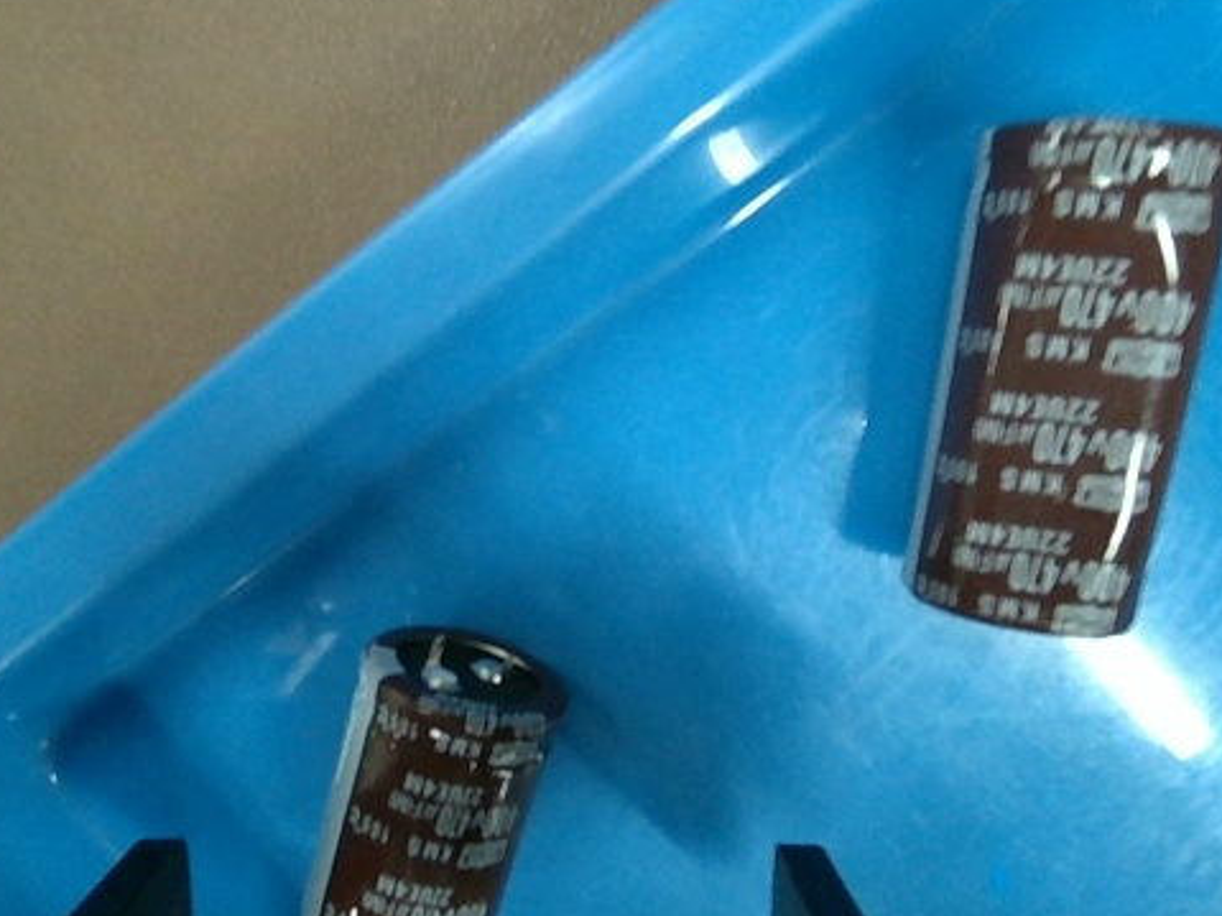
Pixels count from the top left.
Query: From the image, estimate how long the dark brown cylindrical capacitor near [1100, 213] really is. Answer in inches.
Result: 2 in
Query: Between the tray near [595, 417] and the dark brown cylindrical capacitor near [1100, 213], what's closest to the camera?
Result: the dark brown cylindrical capacitor
